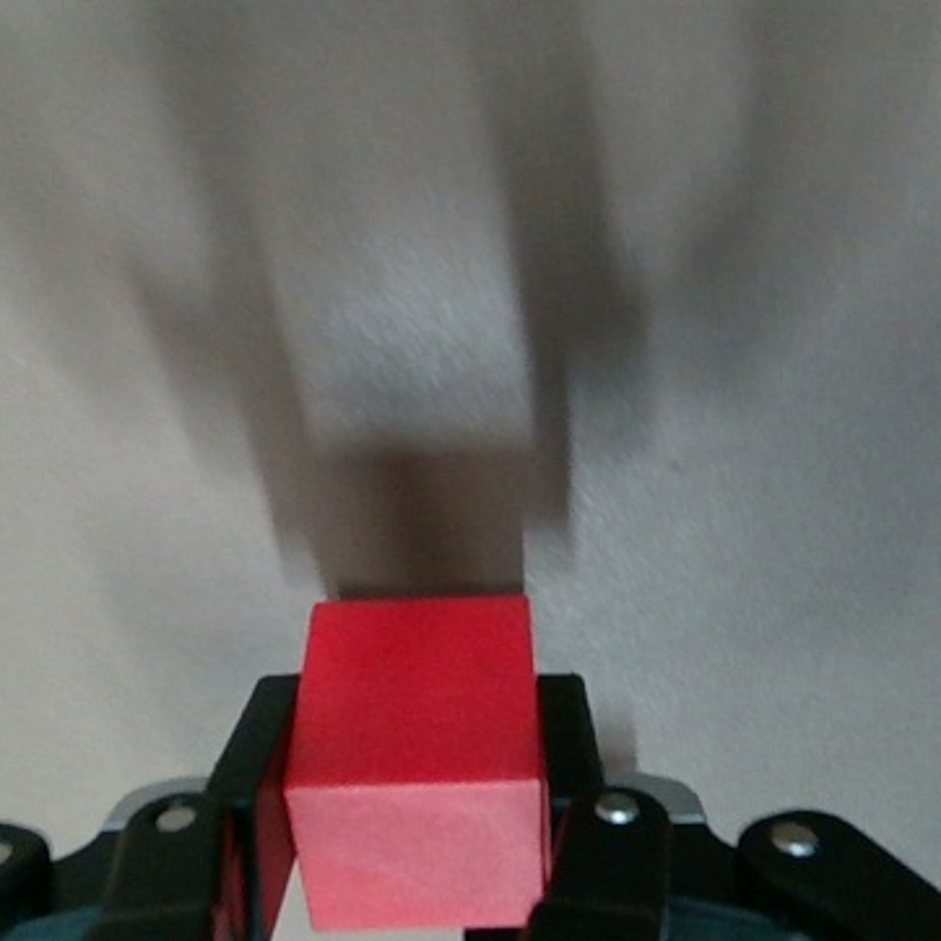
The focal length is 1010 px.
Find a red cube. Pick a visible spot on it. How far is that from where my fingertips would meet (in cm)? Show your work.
Where the fingertips would meet: at (421, 726), depth ≈ 16.4 cm
Red cube: at (414, 778), depth ≈ 13.5 cm
Forward = object depth - fingertip depth = 13.5 - 16.4 = -2.9 cm
Right of the fingertips ≈ 0.1 cm
Down from the fingertips ≈ -0.3 cm
Straight-line distance = √(forward² + right² + down²) = √((-2.9)² + 0.1² + (-0.3)²) = 2.9 cm
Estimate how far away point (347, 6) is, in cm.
13.1
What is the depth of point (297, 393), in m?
0.159
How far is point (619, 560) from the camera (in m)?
0.177
